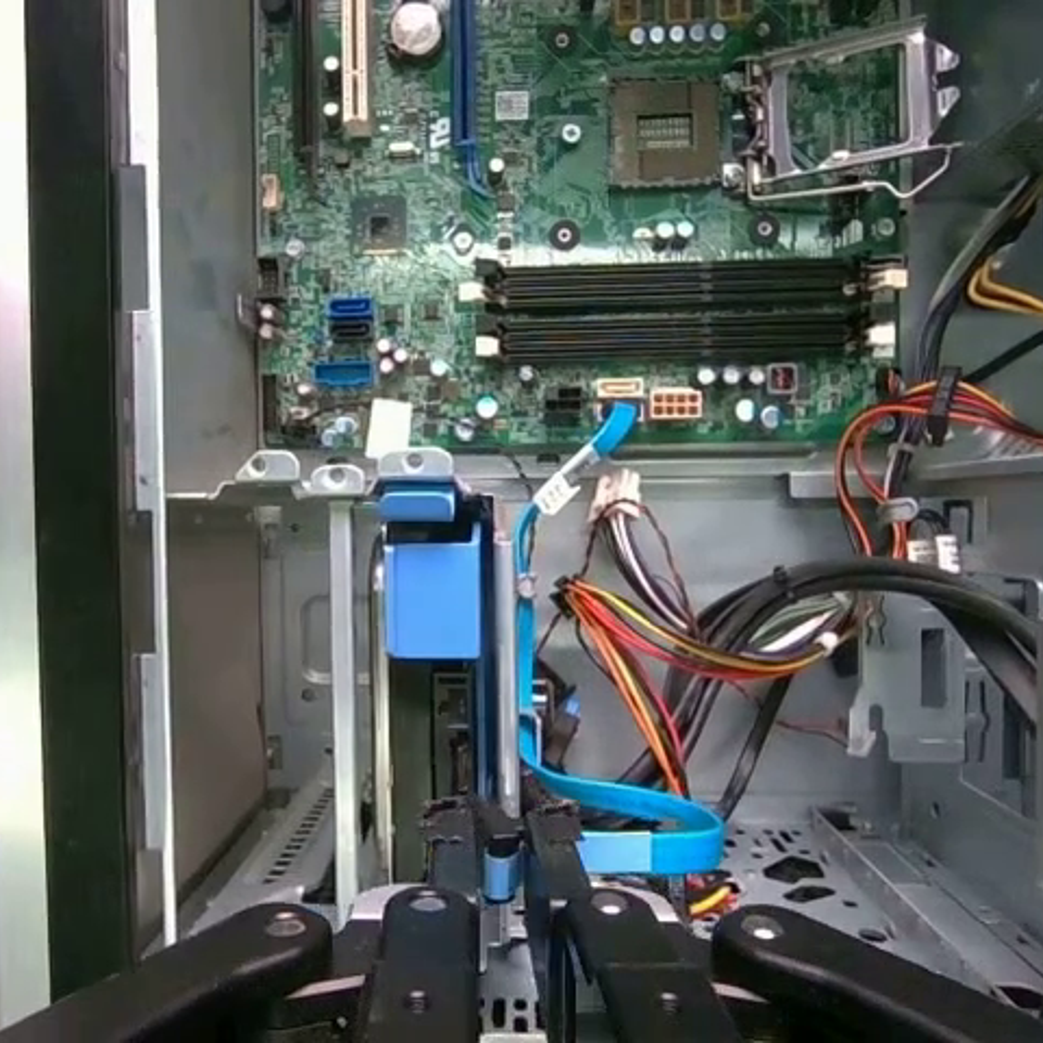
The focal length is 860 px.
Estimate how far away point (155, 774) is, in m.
0.192
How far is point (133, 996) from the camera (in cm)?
9.0
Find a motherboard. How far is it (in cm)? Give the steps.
Location: (516, 240)
Opposite edges: (259, 227), (902, 227)
Size in pixels = 902 − 259 = 643 px
True size ≈ 24.6 cm
Distance from the camera = focal length × true size / size in pixels = 860 × 24.6 / 643 = 32.9 cm
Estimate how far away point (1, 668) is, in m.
0.372
